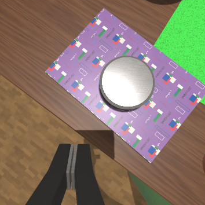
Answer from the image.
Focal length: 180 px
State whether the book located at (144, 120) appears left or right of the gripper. Right for the book located at (144, 120).
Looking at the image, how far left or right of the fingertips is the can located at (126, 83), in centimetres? Best guess: 6.1 cm right.
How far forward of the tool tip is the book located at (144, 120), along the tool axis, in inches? About 7.1 in.
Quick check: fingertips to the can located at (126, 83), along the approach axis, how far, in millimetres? Close to 181 mm.
